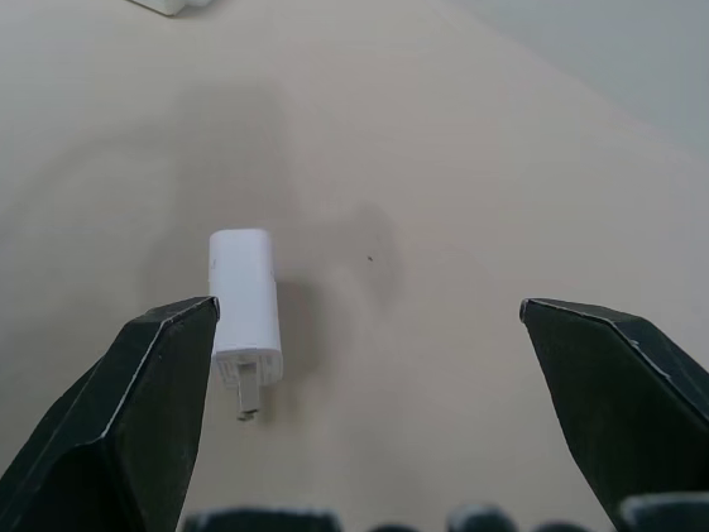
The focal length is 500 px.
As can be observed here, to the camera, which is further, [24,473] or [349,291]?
[349,291]

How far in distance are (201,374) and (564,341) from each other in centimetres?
6.5

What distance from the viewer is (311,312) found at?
0.191 metres

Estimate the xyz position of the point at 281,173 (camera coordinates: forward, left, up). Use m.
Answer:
(0.225, 0.033, 0.042)

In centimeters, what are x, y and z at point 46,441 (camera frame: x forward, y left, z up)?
(5.7, 3.6, -2.1)

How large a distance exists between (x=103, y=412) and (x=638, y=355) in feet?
0.234

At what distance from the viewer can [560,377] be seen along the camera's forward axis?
0.299 feet

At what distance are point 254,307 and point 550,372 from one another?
98 millimetres

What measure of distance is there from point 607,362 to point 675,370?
10 millimetres

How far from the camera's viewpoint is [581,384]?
8.4 centimetres

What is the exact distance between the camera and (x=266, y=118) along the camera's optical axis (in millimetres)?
241

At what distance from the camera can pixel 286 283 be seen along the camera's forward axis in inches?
7.70

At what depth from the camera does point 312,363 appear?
0.179 m

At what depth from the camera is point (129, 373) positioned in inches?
2.55

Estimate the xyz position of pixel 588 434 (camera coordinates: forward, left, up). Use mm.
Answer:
(82, -38, -27)

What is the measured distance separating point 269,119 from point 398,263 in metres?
0.097

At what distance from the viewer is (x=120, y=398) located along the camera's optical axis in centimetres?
6.1

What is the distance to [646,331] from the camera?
7.5 cm
